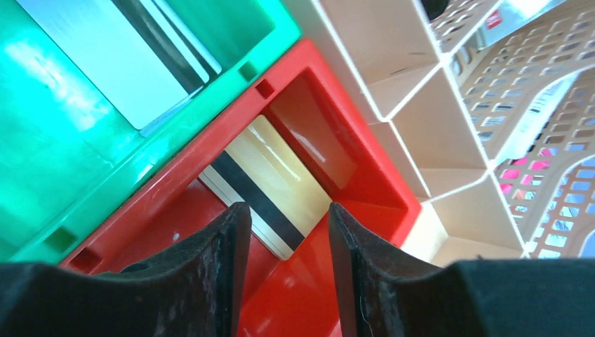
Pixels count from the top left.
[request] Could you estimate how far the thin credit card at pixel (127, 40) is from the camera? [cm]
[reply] roughly 17 cm
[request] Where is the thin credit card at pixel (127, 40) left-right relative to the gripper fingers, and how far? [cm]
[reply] 9 cm left
